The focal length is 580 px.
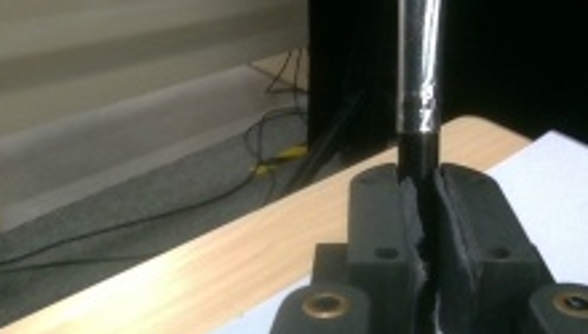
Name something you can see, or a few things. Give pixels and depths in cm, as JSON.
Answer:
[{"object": "makeup brush", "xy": [418, 4], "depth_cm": 9.3}]

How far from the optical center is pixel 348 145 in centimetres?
158.3

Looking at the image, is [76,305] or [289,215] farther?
[289,215]

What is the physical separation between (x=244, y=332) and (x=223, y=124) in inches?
64.41

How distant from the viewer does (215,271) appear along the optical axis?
427 millimetres

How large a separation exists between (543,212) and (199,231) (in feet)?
3.830

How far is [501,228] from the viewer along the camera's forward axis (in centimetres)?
8.2

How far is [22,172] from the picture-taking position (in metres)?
1.659

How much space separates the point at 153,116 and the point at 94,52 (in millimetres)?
543

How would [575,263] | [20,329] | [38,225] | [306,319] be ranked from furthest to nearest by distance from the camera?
[38,225]
[575,263]
[20,329]
[306,319]

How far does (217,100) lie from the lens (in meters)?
2.080

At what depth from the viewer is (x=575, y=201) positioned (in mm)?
478

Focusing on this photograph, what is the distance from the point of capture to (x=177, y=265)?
1.411ft

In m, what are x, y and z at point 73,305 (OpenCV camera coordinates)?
(-0.143, 0.091, 0.397)

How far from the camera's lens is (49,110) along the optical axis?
141.2cm

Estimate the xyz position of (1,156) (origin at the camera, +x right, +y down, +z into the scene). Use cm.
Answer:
(-79.9, -2.9, 170.5)

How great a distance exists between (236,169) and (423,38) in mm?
1704

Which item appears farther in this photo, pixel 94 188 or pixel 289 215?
pixel 94 188
